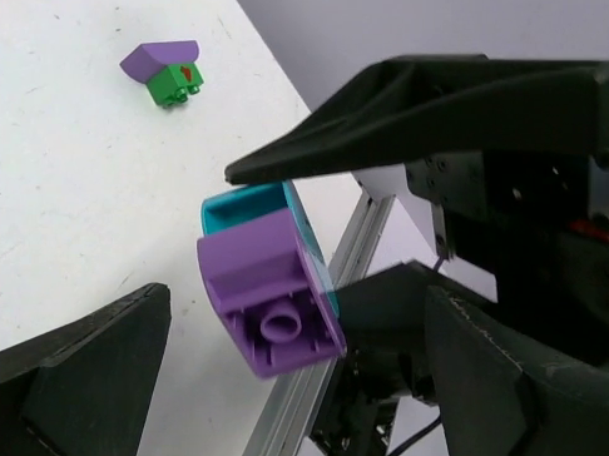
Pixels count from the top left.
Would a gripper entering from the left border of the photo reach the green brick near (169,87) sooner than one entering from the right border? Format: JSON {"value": "yes"}
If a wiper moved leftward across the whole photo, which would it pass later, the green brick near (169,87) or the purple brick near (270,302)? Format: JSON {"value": "the green brick"}
